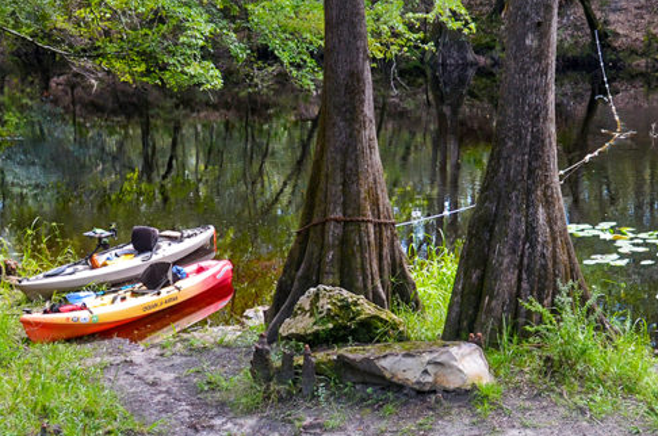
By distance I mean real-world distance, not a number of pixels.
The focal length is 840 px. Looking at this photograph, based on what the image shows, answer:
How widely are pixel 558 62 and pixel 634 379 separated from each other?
3116 cm

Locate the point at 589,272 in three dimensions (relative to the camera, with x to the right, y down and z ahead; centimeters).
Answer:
(321, 67, 1030)

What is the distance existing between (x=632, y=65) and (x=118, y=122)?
65.1ft

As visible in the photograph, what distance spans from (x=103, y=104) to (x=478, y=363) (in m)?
31.4

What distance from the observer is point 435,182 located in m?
17.1

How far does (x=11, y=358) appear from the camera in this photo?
277 inches

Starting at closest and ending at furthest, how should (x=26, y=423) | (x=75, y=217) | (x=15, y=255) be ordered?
(x=26, y=423)
(x=15, y=255)
(x=75, y=217)

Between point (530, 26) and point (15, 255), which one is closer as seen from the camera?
point (530, 26)

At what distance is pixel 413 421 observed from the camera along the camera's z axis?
18.0ft

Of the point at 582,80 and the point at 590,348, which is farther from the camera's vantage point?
the point at 582,80

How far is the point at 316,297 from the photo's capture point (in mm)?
6432

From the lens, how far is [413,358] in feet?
19.2

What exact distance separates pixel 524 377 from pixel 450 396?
2.06 ft

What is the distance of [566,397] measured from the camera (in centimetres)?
573

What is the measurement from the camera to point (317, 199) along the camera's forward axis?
7.21 meters

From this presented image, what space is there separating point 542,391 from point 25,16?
11728 millimetres

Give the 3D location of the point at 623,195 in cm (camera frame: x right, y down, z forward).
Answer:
(511, -39, 1443)

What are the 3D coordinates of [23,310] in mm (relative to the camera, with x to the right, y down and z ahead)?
(-3225, 973, 9102)

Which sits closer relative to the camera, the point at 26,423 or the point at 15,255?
the point at 26,423

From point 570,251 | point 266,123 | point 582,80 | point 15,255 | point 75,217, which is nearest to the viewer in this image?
point 570,251

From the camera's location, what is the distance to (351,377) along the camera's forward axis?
6.02 m

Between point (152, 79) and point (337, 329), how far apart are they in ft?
30.6

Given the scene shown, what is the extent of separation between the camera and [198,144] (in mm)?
24199
